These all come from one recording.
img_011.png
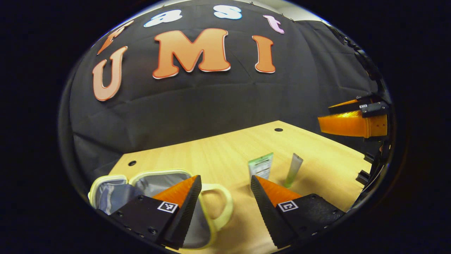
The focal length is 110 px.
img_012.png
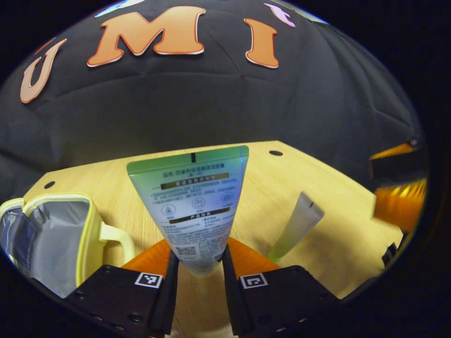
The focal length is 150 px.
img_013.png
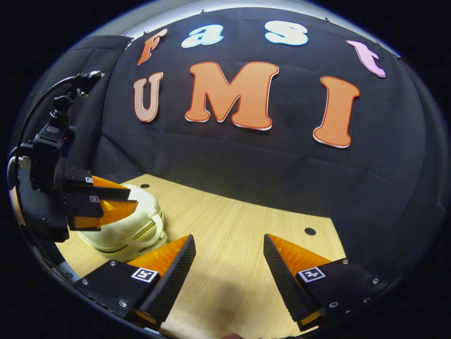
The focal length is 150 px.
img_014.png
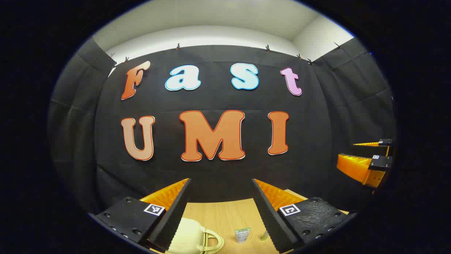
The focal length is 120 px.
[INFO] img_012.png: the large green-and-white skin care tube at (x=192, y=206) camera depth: 2.7 in.
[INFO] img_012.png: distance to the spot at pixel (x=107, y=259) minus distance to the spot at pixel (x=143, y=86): -8.5 in.
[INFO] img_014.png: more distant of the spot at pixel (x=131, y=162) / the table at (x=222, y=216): The spot at pixel (x=131, y=162).
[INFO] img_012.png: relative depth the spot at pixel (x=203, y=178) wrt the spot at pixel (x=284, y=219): -6.9 in.
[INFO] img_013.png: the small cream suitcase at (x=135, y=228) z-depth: 11.1 in.
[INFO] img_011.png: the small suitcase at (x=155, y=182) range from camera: 10.2 in.
